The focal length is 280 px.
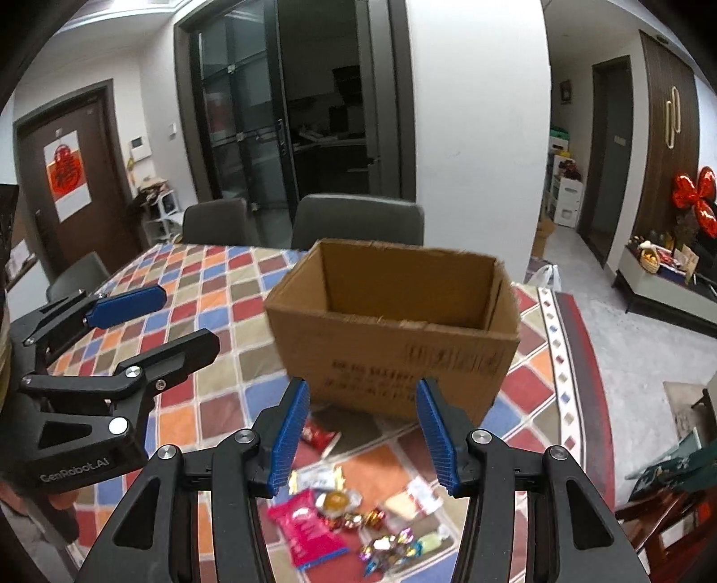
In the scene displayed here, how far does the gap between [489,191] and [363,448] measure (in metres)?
1.182

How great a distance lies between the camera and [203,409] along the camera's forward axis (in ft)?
1.068

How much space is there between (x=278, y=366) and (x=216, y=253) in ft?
1.742

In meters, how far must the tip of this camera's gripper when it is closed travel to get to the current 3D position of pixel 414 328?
0.091

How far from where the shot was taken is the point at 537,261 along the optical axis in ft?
4.693

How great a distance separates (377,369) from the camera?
0.250 m

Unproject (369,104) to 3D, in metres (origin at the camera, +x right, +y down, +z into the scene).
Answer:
(0.038, -1.097, 1.189)

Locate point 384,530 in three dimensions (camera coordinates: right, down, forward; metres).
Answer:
(0.021, 0.216, 0.205)

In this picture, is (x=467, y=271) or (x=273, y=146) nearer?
(x=467, y=271)

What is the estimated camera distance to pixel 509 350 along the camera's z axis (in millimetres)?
194

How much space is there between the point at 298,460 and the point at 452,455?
0.258m

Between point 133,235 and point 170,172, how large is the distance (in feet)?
1.966

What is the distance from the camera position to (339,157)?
307.2cm

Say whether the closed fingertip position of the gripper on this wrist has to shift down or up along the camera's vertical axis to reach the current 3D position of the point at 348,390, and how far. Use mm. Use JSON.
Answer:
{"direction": "down", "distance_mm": 51}

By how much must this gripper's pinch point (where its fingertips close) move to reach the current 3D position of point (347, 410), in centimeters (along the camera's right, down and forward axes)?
(-2.0, 8.8, 19.4)

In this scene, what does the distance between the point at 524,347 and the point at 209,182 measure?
84.00 inches

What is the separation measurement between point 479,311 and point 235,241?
788 millimetres

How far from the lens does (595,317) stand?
1386 millimetres

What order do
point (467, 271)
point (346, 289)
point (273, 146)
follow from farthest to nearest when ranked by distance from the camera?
point (273, 146) → point (346, 289) → point (467, 271)

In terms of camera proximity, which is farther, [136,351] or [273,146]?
[273,146]

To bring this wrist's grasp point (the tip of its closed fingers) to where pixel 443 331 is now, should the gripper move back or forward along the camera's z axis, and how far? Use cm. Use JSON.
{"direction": "forward", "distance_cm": 7.3}

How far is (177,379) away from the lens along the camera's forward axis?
99mm

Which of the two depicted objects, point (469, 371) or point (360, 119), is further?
point (360, 119)

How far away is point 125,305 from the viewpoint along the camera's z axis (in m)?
0.128

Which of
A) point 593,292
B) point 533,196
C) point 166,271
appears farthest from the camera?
point 593,292

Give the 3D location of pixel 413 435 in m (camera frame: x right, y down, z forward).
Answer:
(0.058, 0.145, 0.290)

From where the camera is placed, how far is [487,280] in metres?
0.315
